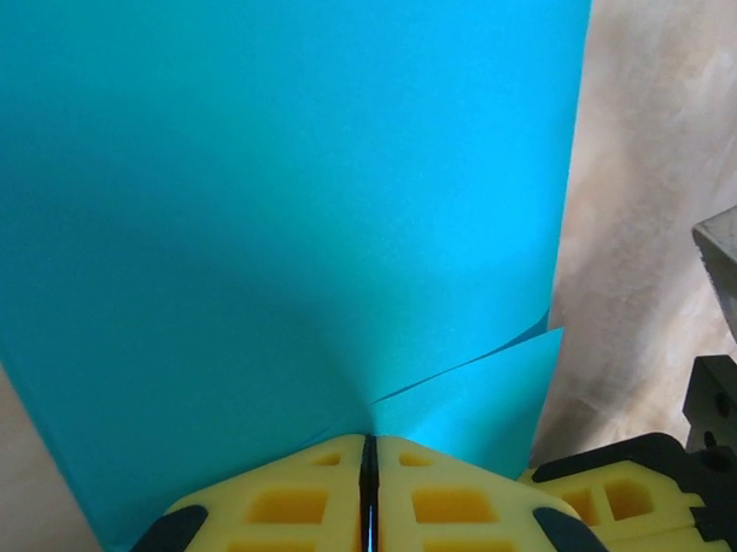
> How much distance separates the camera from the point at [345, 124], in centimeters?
It's roughly 7.2 cm from the lens.
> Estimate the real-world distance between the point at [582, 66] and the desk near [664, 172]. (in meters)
Roughly 0.059 m in a straight line.
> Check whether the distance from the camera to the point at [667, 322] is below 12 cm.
no
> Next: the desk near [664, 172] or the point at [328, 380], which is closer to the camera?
the point at [328, 380]
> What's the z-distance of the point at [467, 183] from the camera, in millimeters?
I'd estimate 94 mm.
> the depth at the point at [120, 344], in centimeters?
It's roughly 5.9 cm from the lens.
